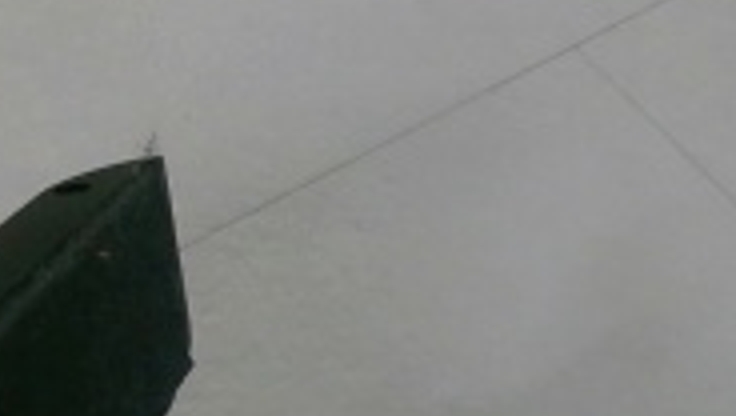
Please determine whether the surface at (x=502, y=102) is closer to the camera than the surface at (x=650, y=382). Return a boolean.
False
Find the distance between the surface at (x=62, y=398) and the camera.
About 3.1 inches.
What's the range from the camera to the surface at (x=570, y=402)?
About 5.7 inches.
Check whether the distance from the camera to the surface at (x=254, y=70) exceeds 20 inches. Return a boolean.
False
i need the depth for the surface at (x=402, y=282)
About 6.3 inches.
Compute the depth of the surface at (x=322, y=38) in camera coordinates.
About 7.7 inches.
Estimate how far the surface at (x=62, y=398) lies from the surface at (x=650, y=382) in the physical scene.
About 4.0 inches.
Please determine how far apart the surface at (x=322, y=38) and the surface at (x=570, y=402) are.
About 3.8 inches.
